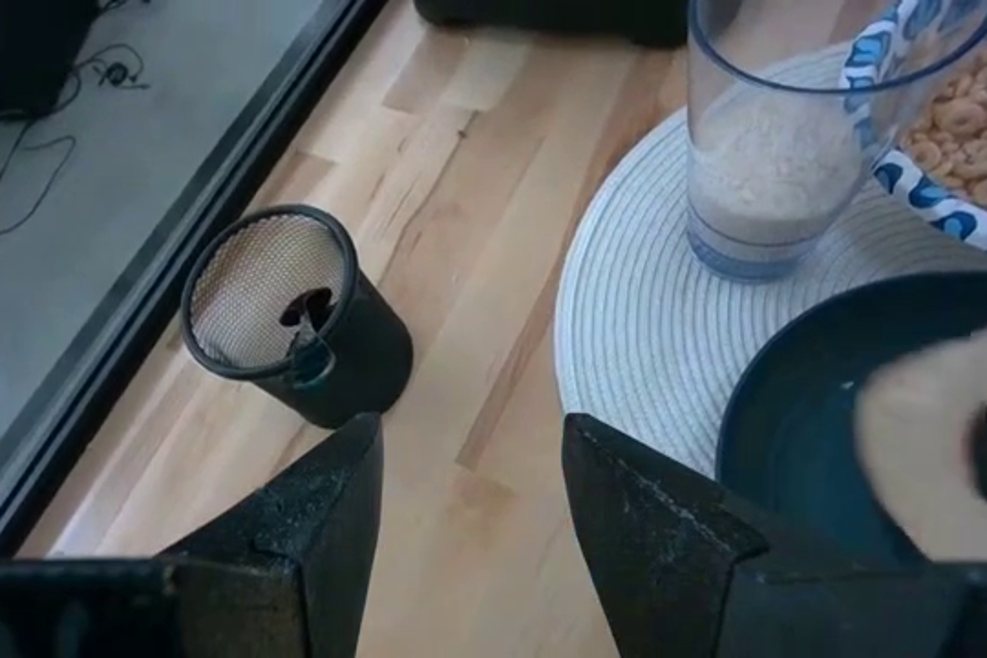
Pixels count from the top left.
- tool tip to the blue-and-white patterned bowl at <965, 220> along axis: 6.0 in
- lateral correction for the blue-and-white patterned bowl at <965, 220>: right
